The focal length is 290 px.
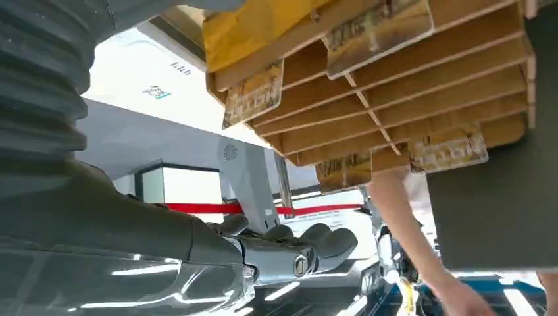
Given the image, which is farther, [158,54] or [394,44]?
[158,54]

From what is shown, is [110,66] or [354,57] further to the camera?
[110,66]

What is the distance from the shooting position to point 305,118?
0.822 ft

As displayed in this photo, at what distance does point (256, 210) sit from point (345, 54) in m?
1.32

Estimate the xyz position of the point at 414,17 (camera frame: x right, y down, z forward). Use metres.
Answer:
(0.065, -0.069, 0.137)

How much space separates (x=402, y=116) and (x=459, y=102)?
4.1 centimetres

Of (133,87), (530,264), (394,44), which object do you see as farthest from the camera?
(133,87)

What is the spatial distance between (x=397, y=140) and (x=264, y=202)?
4.177 ft

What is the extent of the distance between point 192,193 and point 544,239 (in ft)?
11.90

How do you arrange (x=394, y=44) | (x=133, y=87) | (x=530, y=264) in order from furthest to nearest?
(x=133, y=87) > (x=530, y=264) > (x=394, y=44)

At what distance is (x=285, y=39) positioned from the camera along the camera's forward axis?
0.19 m

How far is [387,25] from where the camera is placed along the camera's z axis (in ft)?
0.48

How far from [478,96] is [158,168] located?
3532mm

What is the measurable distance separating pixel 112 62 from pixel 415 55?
0.24 meters

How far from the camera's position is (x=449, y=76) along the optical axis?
7.73 inches

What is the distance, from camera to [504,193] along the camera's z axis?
230 mm

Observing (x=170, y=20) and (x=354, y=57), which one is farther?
(x=170, y=20)

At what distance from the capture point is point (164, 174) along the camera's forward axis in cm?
333.3

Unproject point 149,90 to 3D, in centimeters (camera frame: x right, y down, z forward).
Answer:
(-13.3, -7.1, 29.0)

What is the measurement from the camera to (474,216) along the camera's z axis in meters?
0.23

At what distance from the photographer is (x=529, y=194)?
22.1 centimetres

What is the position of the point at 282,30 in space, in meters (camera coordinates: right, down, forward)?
(0.002, -0.089, 0.194)

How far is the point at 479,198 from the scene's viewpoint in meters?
0.24
